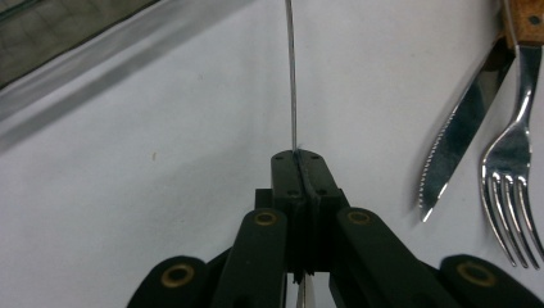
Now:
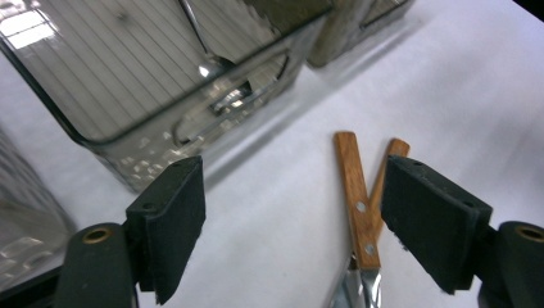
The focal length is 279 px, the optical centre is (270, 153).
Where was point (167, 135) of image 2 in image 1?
out of view
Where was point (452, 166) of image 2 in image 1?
out of view
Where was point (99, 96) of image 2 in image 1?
out of view
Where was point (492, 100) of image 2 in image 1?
out of view
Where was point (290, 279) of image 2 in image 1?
[419, 59]
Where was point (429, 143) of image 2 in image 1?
out of view
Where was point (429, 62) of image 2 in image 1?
out of view
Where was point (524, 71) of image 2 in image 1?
out of view
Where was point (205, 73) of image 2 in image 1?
out of view
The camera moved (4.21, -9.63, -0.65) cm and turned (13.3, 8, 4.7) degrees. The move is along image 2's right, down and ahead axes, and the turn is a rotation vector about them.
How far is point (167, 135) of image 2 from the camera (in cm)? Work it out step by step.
In image 1: out of view, so can't triangulate
Depth ≈ 13.3 cm
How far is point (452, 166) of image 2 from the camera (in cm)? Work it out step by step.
In image 1: out of view, so can't triangulate
Depth ≈ 23.1 cm
